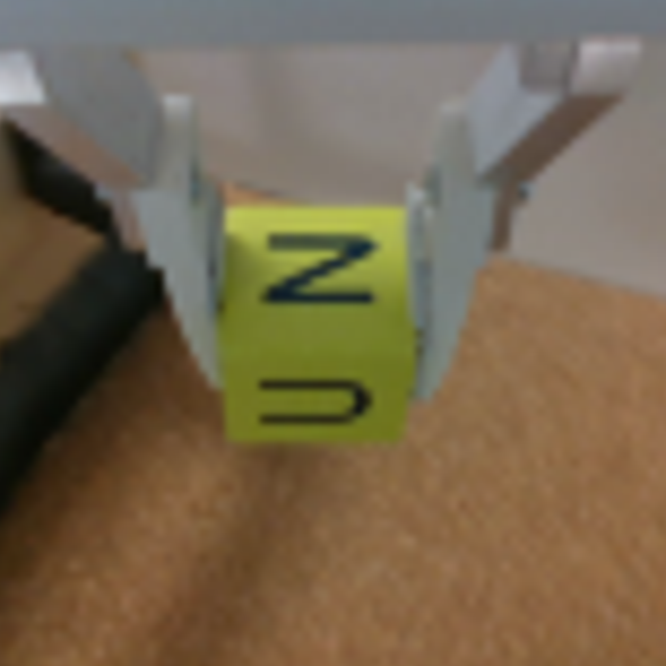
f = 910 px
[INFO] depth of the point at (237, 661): 15 inches
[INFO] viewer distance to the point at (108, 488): 17 inches
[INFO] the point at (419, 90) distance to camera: 18 inches
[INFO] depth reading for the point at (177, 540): 16 inches
